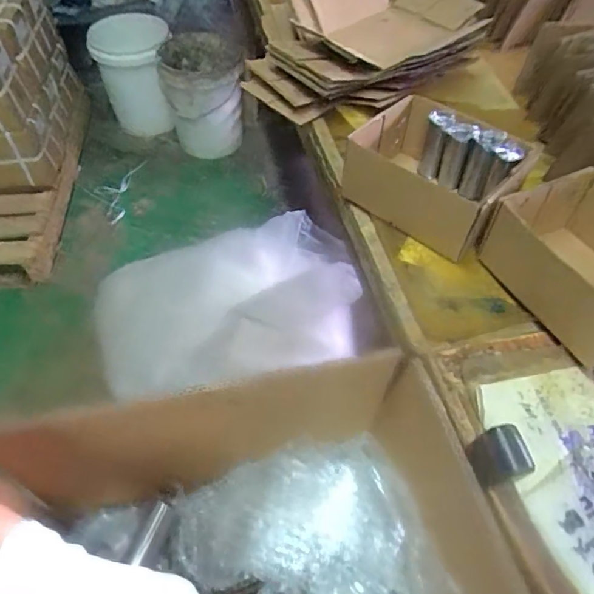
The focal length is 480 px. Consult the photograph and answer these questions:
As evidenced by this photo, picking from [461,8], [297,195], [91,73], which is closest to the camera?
[461,8]

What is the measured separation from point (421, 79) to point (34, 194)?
1446mm

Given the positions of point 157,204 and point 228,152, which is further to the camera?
point 228,152

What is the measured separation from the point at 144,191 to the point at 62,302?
574mm

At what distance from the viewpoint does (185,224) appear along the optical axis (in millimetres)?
1847

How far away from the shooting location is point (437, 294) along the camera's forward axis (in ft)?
1.90

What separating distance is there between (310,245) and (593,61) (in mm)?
964

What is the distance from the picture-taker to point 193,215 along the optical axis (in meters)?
1.90

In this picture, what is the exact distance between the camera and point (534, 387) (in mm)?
501

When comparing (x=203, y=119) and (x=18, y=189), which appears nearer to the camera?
(x=18, y=189)

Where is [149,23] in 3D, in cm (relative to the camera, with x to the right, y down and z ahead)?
(-61.4, -113.9, 200.6)

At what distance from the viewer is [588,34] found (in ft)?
2.42

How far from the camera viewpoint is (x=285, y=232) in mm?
1509

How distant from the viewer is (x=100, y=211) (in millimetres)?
1922

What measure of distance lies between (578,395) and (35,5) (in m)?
2.13

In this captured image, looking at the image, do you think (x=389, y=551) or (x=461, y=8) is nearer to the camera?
(x=389, y=551)

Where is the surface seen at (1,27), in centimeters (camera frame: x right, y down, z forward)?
(-94.3, -86.0, 153.5)

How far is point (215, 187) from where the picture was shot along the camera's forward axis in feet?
6.87

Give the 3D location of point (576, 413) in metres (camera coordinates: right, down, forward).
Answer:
(0.283, 0.118, 0.486)

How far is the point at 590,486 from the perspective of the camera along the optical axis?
44.0 centimetres

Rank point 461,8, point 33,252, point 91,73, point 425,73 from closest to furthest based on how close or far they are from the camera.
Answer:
point 425,73 → point 461,8 → point 33,252 → point 91,73

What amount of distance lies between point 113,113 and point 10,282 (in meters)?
0.98

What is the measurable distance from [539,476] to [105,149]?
225.5 cm
